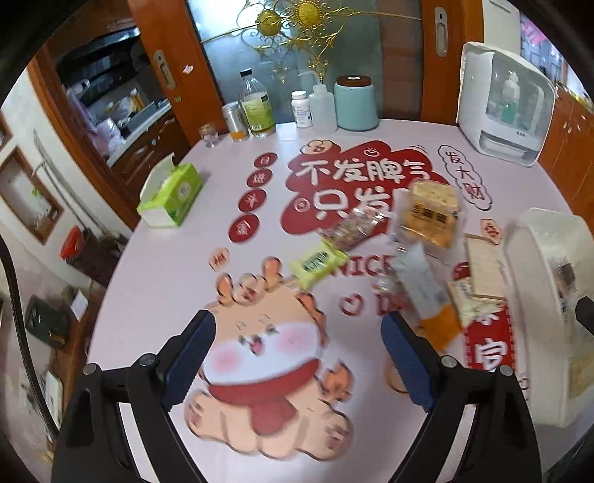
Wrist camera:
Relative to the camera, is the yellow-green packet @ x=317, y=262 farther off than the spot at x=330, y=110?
No.
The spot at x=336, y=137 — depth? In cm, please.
49.6 cm.
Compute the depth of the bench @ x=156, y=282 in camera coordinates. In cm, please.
34.6 cm.
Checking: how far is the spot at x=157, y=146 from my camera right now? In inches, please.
48.8 in.
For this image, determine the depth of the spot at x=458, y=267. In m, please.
0.265 m.
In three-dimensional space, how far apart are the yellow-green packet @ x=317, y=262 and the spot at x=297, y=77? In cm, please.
53.5 cm.
